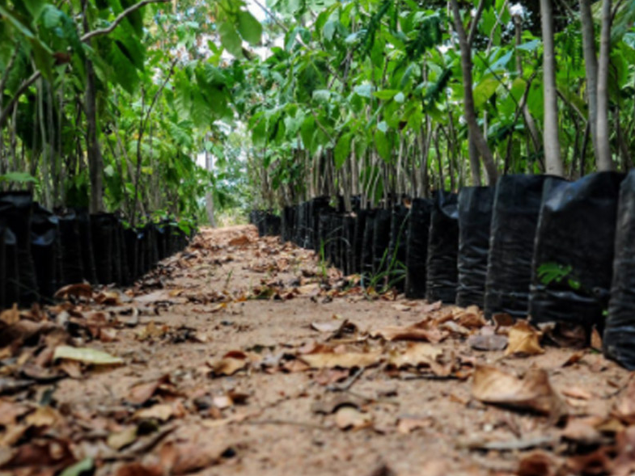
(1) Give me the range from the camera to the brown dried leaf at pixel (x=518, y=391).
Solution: 890 mm
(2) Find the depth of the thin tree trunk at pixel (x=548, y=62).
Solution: 1285 mm
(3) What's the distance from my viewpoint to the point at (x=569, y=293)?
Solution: 1141 mm
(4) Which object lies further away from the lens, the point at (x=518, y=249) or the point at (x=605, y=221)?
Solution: The point at (x=518, y=249)
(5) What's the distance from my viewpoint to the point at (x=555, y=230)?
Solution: 1142 mm
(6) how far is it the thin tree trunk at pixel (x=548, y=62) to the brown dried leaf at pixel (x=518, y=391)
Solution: 584 mm
